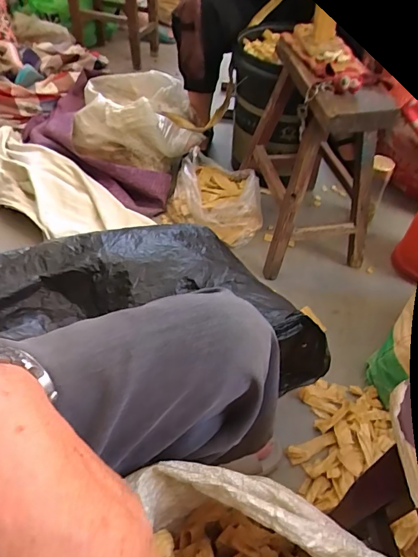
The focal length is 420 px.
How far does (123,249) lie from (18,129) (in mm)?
1005

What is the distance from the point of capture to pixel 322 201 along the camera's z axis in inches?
52.13

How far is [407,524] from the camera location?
1.990 feet

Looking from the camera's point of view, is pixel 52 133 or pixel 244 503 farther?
pixel 52 133

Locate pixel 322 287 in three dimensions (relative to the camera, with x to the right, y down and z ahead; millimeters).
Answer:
(284, 21, 1042)

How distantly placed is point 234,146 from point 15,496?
1309 millimetres

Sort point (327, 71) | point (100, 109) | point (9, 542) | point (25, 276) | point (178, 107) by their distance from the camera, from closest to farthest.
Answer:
point (9, 542) < point (25, 276) < point (327, 71) < point (100, 109) < point (178, 107)

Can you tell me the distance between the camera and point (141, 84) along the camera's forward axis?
1.362 meters

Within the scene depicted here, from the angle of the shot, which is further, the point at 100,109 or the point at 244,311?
the point at 100,109

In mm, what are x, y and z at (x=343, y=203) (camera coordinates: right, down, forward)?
(427, -239, 1323)

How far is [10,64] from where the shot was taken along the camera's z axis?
1.455 m

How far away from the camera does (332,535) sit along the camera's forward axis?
0.351 m

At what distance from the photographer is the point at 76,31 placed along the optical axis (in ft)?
6.376

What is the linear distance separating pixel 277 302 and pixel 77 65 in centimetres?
132.3

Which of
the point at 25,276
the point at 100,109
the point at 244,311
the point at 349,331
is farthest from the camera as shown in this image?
the point at 100,109

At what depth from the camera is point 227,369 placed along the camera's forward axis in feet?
1.115

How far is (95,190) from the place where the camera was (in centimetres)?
113.4

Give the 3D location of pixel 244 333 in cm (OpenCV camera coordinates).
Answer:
(3.0, 4.6, 35.1)

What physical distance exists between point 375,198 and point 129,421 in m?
1.071

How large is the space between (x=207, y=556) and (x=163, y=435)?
18.5cm

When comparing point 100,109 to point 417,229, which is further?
point 100,109

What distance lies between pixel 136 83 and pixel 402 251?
98.1cm

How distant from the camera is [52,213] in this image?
1088 mm
